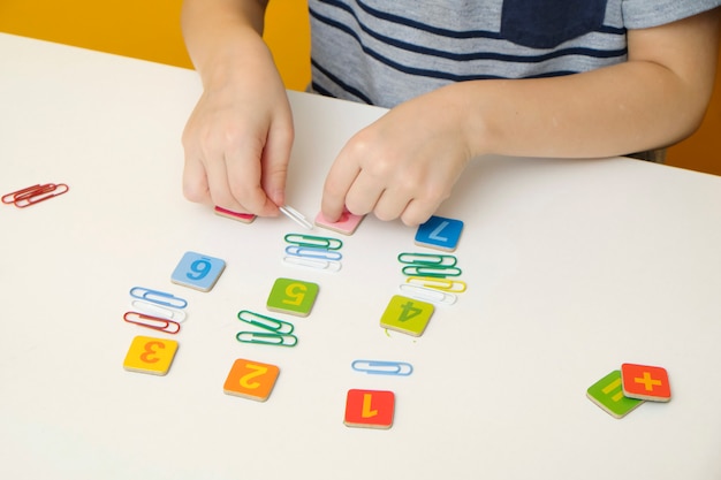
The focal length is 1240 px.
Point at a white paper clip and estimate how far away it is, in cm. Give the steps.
Position in the image: (427, 294)
Edges: (399, 287), (455, 301)
Span in the image = sqrt((455 - 399)**2 + (301 - 287)**2) = 58 px
Real span ~ 2.7 cm
Depth = focal length * real span / span in the image = 1240 * 2.7 / 58 = 57.7 cm
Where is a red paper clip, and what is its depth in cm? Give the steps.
Position in the image: (152, 322)
Edges: (123, 315), (179, 328)
Span in the image = sqrt((179 - 123)**2 + (328 - 315)**2) = 57 px
Real span ~ 2.6 cm
Depth = focal length * real span / span in the image = 1240 * 2.6 / 57 = 56.6 cm
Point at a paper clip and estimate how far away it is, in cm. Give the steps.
Position in the image: (382, 367)
Edges: (350, 365), (412, 370)
Span in the image = sqrt((412 - 350)**2 + (370 - 365)**2) = 62 px
Real span ~ 2.8 cm
Depth = focal length * real span / span in the image = 1240 * 2.8 / 62 = 56.0 cm
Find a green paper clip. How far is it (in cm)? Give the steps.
Position in the image: (431, 271)
Edges: (402, 269), (462, 272)
Span in the image = sqrt((462 - 402)**2 + (272 - 269)**2) = 60 px
Real span ~ 2.9 cm
Depth = focal length * real span / span in the image = 1240 * 2.9 / 60 = 59.9 cm
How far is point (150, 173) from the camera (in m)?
0.66
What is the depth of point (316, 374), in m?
0.55
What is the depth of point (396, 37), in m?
0.76
